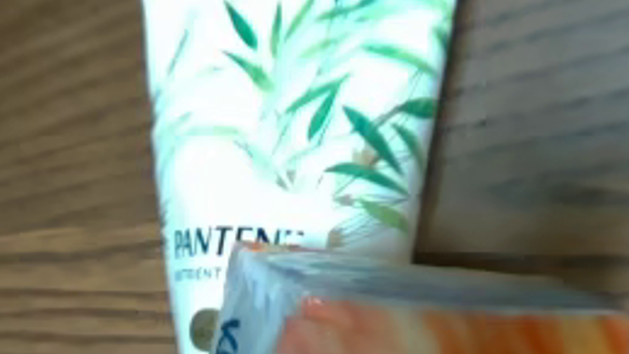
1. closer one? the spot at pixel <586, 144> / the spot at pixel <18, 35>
spot at pixel <586, 144>
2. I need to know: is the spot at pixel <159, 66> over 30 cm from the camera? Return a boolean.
False
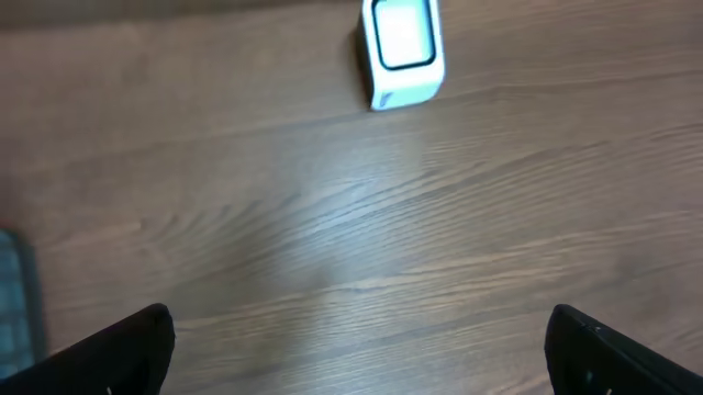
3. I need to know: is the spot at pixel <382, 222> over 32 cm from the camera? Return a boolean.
True
